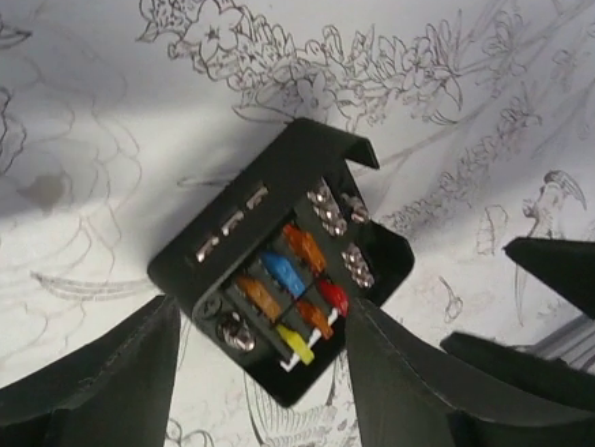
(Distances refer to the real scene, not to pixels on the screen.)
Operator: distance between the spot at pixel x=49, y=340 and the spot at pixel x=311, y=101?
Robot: ~13.0 cm
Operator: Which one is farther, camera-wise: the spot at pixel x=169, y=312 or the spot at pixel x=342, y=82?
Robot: The spot at pixel x=342, y=82 is the farther one.
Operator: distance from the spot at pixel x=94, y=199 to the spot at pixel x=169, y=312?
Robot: Somewhere around 5.7 cm.
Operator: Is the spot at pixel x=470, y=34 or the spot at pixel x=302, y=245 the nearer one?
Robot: Should be the spot at pixel x=302, y=245.
